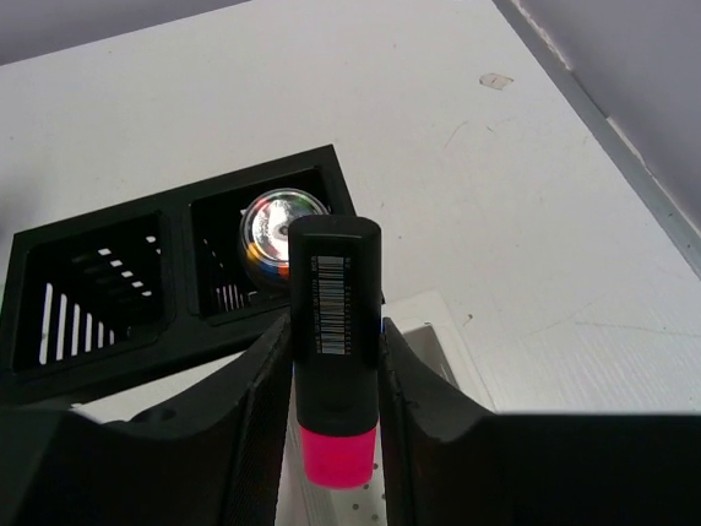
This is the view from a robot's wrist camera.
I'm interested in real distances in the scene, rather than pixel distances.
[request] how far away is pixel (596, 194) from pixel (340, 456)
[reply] Roughly 33.5 cm.
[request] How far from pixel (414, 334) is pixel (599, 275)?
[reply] That's roughly 21.2 cm.
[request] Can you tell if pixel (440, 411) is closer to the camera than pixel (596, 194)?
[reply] yes
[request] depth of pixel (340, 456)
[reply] 15.4 cm.
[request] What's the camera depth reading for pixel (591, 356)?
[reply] Maybe 31.9 cm.
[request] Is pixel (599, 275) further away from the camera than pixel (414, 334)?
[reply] yes
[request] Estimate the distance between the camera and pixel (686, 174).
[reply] Somewhere near 38.0 cm.
